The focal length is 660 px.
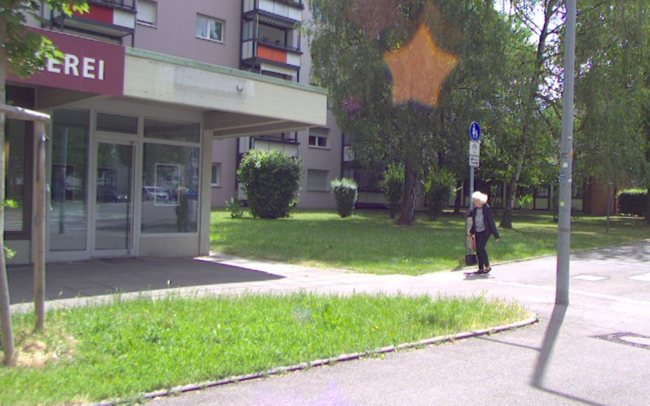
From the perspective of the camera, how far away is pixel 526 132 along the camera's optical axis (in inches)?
934

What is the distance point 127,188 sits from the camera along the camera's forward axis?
13.2 meters

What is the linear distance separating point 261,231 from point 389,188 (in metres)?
13.1

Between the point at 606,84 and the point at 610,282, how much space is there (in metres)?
15.1

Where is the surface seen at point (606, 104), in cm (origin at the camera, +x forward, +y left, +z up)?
(2343, -999, 337)

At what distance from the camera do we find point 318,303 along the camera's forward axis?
24.8 feet

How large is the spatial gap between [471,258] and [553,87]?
1283cm

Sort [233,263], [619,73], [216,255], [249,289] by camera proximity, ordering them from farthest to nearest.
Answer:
[619,73] → [216,255] → [233,263] → [249,289]

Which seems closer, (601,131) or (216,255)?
(216,255)

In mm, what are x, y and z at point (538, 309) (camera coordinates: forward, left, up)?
(7937, -2574, -1233)

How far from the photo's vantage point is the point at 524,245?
17.5 meters

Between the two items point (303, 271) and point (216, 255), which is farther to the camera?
point (216, 255)

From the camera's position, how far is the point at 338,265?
13.1 m

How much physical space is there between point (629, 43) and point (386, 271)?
54.5 feet

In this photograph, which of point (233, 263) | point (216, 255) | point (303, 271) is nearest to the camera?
point (303, 271)

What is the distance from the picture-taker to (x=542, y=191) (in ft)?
150

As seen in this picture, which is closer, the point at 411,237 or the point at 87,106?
the point at 87,106

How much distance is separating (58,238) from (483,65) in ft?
46.2

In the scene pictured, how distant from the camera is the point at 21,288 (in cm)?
908

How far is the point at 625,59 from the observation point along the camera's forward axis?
24120 mm

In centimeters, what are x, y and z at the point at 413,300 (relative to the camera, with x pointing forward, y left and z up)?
(808, -109, -115)

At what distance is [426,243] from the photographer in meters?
16.9

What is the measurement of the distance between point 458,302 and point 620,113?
1693 centimetres
